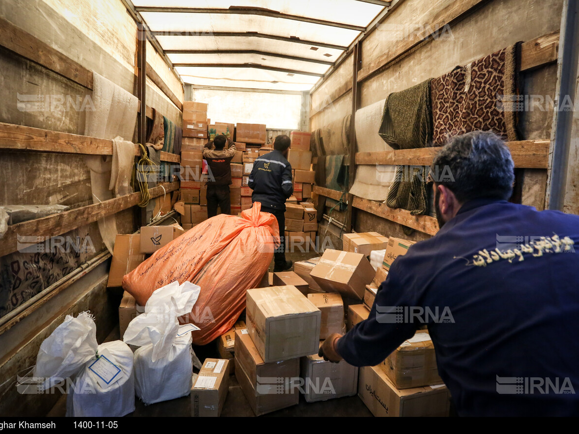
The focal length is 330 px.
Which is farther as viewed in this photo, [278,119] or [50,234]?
[278,119]

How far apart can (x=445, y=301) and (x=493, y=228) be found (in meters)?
0.23

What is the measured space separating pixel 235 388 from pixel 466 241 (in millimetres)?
1838

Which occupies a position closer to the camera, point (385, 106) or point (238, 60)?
point (385, 106)

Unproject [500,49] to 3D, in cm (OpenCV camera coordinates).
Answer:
(129, -103, 204)

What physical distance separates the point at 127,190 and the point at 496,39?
3.28 m

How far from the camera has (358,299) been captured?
2.49 metres

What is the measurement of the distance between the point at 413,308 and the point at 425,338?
117 centimetres

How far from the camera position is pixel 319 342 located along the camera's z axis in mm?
2130

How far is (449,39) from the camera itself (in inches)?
99.2

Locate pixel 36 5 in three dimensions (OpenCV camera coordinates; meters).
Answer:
(-1.48, -1.24, 1.97)

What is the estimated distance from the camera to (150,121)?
429 centimetres

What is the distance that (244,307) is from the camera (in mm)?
2547

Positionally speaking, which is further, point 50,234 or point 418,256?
point 50,234

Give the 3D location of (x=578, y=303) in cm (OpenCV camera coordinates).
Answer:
(69, 21, 79)

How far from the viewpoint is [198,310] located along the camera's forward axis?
2355mm

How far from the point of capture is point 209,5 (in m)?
3.46

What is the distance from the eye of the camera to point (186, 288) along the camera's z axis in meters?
2.29

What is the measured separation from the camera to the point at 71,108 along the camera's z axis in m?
2.44

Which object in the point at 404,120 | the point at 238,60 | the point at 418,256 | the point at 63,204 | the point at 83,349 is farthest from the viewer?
the point at 238,60

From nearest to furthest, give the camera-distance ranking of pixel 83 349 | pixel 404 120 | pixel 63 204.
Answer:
pixel 83 349
pixel 63 204
pixel 404 120

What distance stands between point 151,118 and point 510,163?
4.11 meters

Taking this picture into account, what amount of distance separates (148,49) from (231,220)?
9.02 ft
